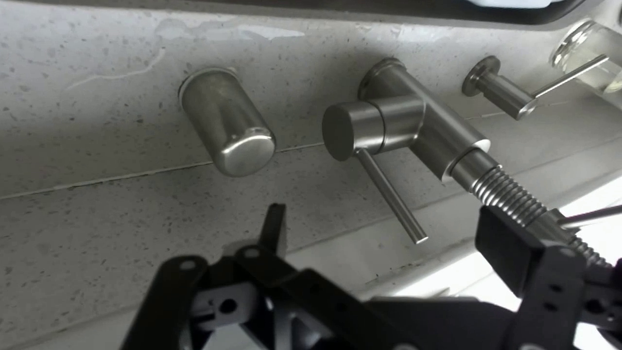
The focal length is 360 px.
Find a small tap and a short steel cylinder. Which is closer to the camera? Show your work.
Small tap: at (500, 87), depth ≈ 40.1 cm
Short steel cylinder: at (228, 121), depth ≈ 21.5 cm
Depths: 21.5 < 40.1
Closer to the camera: short steel cylinder
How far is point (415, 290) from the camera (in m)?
0.243
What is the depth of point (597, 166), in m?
0.494
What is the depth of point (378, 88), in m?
0.319
